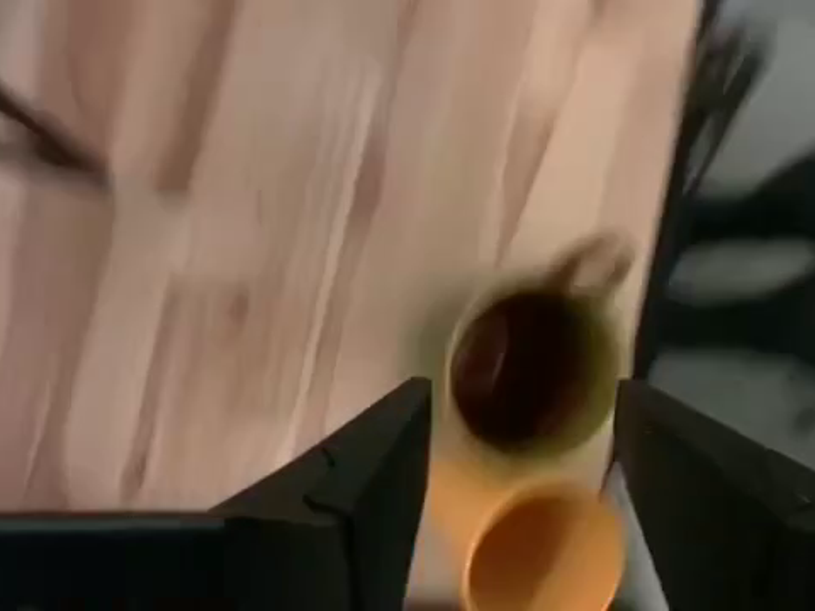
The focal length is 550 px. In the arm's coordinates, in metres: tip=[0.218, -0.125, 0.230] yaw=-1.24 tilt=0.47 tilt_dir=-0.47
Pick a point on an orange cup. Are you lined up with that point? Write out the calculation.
Orange cup: at (544, 543)
Spot straight below the gripper: (358, 329)
Error right in the picture ≈ 0.086 m
Error up in the picture ≈ -0.114 m
Picture right, in the arm's axes = (cos(yaw), sin(yaw)) = (cos(-1.24), sin(-1.24)) = (0.325, -0.946)
Picture up, in the arm's axes = (-sin(yaw), cos(yaw)) = (0.946, 0.325)
Move = error right * picture right + error up * picture up = 0.086 * (0.325, -0.946) + (-0.114) * (0.946, 0.325) = (-0.080, -0.118) m
Target = tip + move = (0.218, -0.125) + (-0.080, -0.118) = (0.138, -0.243) m
Length of the move = sqrt((-0.080)^2 + (-0.118)^2) = 0.143 m
Lined up (within 0.02 m)? 0.143 >= 0.02, so no
